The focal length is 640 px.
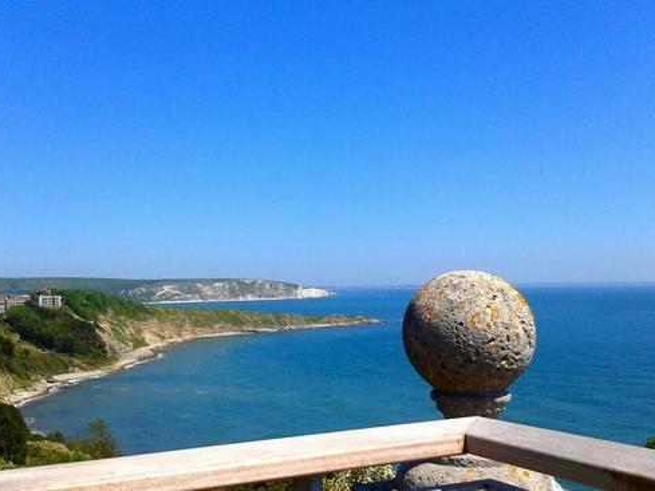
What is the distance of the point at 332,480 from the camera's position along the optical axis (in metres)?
14.1

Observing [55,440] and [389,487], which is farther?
[55,440]

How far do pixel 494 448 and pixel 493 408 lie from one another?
187 centimetres

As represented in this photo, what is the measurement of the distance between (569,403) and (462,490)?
6529 centimetres

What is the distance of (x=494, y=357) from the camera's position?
12.9ft

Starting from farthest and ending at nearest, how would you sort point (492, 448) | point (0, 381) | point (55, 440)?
point (0, 381) → point (55, 440) → point (492, 448)

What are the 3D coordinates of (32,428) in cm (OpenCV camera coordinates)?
(-2750, 1715, 5962)

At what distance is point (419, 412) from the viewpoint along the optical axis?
60379 millimetres

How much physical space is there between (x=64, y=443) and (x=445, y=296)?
51497mm

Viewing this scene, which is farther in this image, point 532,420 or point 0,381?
point 0,381

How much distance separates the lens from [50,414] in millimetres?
67665

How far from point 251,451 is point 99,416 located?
6993cm

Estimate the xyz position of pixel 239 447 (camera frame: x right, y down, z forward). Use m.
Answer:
(-0.30, 0.68, 2.16)

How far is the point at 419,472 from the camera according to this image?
363 centimetres

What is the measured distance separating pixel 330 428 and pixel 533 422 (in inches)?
672

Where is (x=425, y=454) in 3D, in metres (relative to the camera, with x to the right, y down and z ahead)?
(0.36, 0.76, 2.34)

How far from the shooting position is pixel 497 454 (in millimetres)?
2290

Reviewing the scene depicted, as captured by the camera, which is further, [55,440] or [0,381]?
[0,381]

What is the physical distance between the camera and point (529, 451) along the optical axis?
2.14m

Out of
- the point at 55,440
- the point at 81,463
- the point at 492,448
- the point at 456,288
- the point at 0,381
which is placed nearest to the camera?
the point at 81,463

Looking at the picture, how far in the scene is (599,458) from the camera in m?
2.00

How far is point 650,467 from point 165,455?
1463 millimetres

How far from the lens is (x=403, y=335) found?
4.22 m
